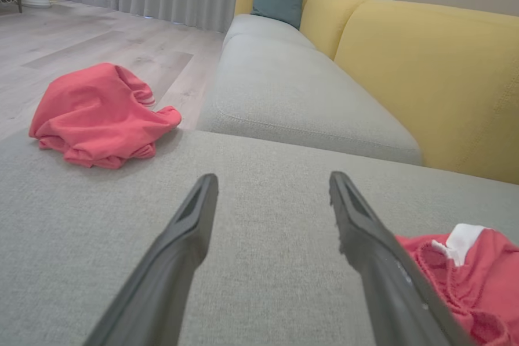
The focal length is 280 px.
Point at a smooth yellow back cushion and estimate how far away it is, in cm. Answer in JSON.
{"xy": [492, 81], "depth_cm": 60.6}
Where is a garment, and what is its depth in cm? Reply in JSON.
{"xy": [95, 123], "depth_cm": 33.0}
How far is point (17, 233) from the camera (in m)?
0.22
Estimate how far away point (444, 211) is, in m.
0.37
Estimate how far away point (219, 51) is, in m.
2.58
